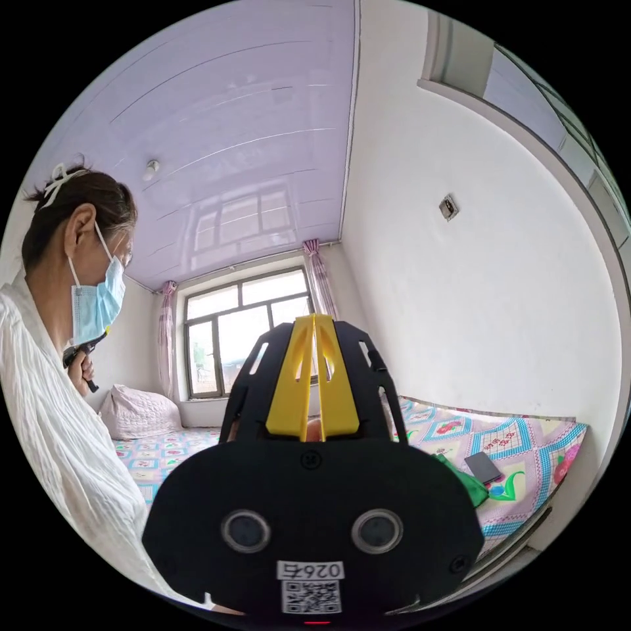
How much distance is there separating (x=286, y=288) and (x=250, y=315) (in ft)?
2.37

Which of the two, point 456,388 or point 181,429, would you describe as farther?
point 181,429

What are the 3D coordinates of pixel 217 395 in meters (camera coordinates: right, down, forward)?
(-1.557, 1.151, 2.546)

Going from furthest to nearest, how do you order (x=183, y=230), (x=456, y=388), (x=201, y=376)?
1. (x=201, y=376)
2. (x=183, y=230)
3. (x=456, y=388)

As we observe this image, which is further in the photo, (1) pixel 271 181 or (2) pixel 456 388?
(1) pixel 271 181

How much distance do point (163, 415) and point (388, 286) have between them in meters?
3.32

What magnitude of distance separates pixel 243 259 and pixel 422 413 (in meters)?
3.11

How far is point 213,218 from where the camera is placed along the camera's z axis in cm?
194.4

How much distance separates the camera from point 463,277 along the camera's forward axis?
0.75 meters

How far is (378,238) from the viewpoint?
159.7 cm

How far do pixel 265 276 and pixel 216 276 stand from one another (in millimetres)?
851

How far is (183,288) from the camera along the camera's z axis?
2.84 metres

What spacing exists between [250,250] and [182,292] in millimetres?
1564

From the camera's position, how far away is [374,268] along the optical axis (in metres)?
1.89

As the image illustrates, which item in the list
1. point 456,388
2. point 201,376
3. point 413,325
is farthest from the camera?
point 201,376

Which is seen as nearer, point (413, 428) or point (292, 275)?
point (413, 428)

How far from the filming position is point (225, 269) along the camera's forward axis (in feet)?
9.44

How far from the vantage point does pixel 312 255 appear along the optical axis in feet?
8.86

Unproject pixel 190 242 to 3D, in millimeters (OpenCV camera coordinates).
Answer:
(-1796, -1125, 2170)

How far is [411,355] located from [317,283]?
1.61 metres

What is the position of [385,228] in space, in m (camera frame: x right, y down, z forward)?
(0.591, -0.798, 1.415)

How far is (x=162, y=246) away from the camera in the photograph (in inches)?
79.01

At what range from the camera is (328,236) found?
2.77 meters
